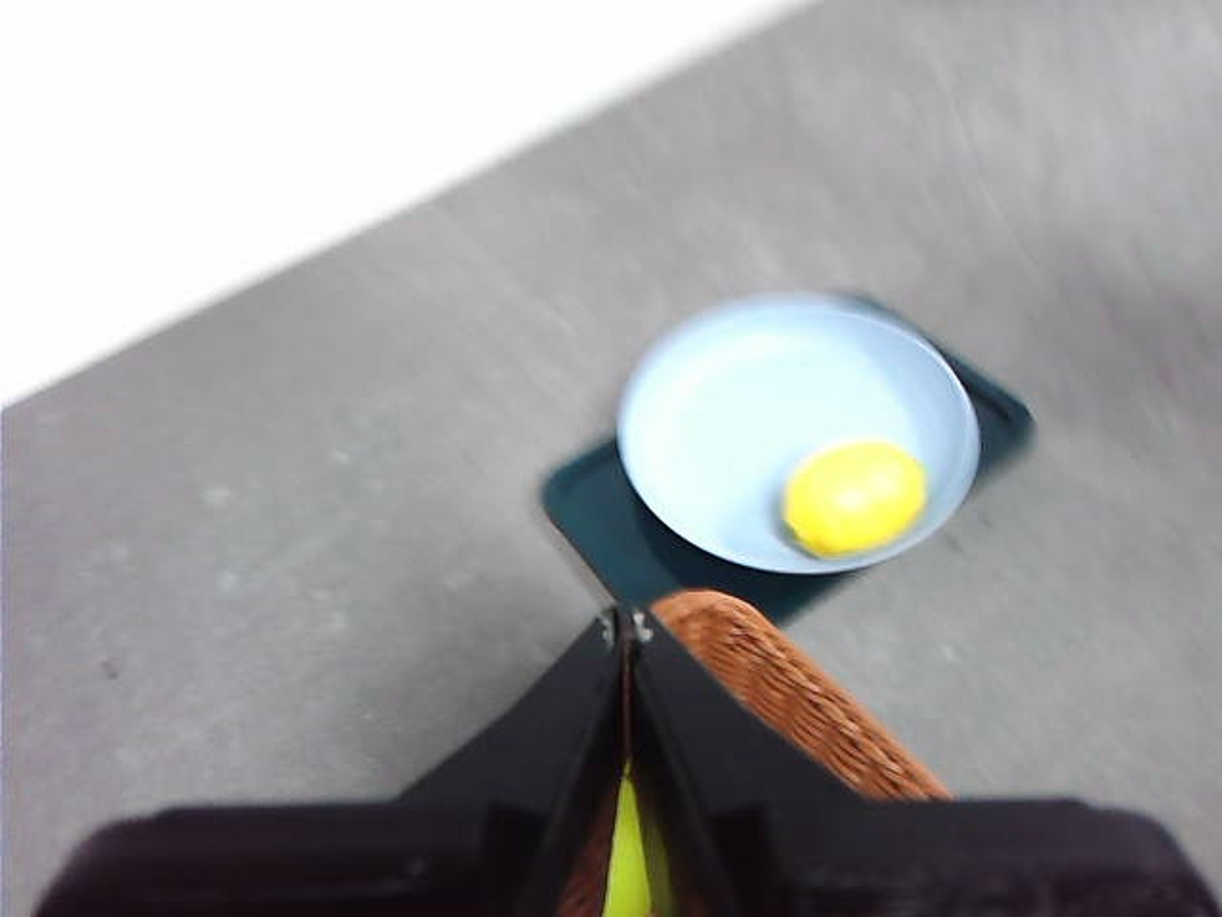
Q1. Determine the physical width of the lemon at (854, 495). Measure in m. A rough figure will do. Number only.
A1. 0.08

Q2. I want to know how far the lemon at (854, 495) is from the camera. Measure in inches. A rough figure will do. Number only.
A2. 18

